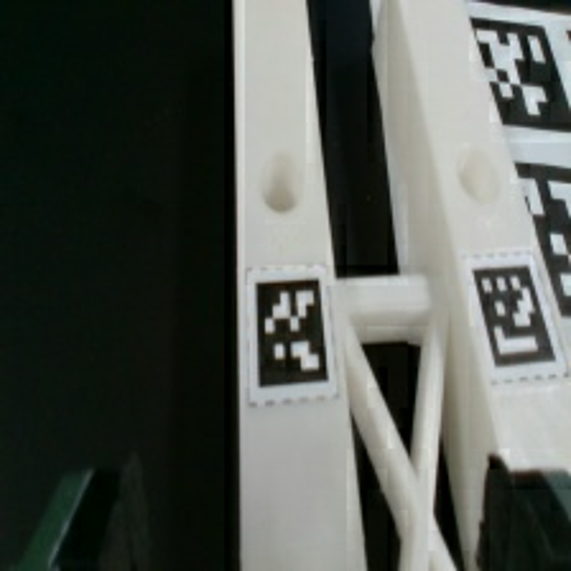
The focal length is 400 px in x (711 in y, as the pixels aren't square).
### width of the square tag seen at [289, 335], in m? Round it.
0.02m

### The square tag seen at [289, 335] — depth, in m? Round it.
0.11m

